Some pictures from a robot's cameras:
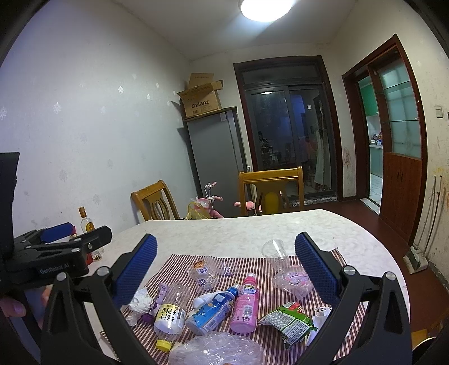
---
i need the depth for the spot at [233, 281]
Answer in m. 0.43 m
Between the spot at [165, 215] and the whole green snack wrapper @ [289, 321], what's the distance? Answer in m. 1.29 m
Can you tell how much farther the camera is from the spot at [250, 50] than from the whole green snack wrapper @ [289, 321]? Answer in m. 1.91 m
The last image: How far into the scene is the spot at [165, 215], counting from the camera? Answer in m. 1.35 m
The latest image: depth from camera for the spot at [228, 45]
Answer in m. 2.02 m
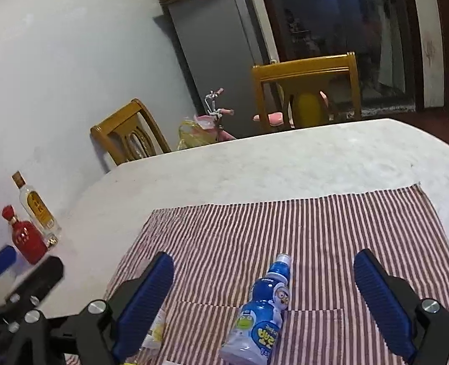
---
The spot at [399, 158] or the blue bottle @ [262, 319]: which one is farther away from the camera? the spot at [399, 158]
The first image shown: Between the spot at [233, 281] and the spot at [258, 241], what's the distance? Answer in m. 0.23 m
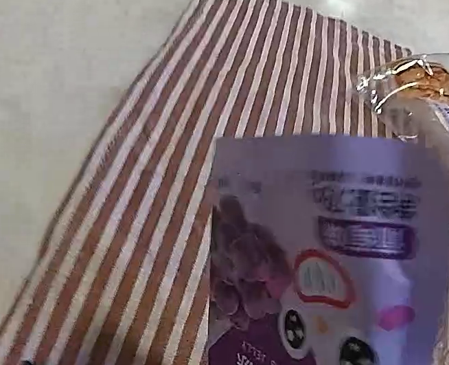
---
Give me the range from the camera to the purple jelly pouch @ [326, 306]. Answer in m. 0.07 m
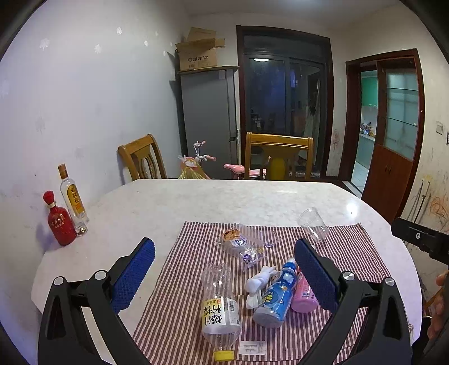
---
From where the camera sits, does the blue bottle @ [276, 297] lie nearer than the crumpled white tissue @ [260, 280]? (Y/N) Y
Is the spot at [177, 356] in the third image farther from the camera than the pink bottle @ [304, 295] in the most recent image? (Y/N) N
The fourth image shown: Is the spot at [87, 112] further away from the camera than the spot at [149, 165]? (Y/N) N
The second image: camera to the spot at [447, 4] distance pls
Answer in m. 1.30 m
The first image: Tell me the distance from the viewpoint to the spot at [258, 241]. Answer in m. 0.63 m
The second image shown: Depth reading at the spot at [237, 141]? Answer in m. 0.82 m
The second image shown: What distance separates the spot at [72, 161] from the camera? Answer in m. 0.96 m
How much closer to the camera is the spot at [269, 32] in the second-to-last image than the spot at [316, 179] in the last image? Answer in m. 2.37 m
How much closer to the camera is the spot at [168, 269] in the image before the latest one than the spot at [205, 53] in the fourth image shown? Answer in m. 1.28 m
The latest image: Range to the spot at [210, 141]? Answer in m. 1.85 m
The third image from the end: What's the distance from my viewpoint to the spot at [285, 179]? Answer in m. 0.56 m
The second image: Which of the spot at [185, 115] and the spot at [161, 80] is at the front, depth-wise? the spot at [161, 80]
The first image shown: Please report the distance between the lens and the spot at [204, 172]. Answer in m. 2.05 m
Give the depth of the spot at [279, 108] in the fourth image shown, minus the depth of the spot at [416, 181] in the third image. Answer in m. 2.33 m
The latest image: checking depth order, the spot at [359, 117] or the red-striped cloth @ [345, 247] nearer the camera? the red-striped cloth @ [345, 247]
